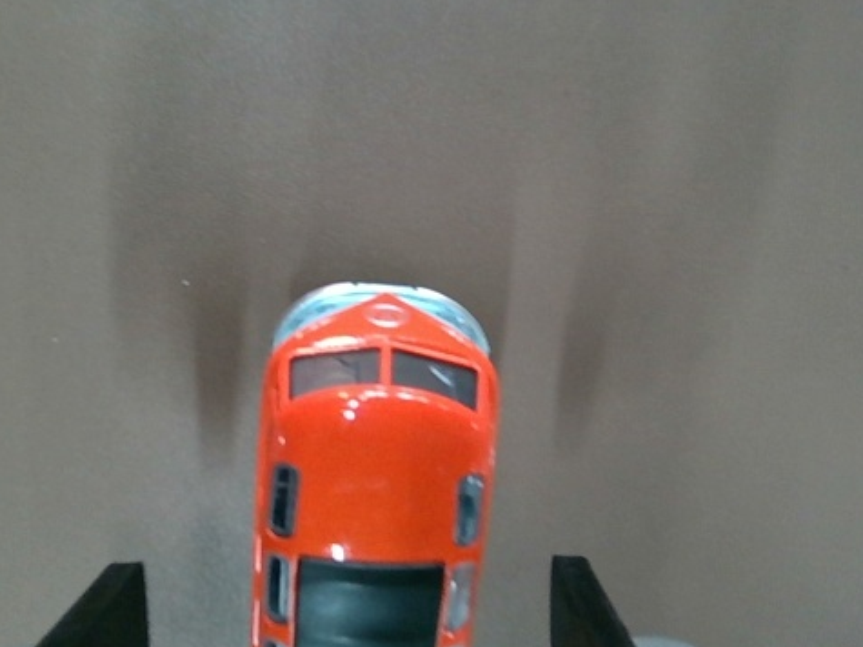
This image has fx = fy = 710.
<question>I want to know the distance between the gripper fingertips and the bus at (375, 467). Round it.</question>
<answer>About 2in</answer>
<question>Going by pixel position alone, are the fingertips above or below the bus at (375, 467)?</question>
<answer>Below</answer>
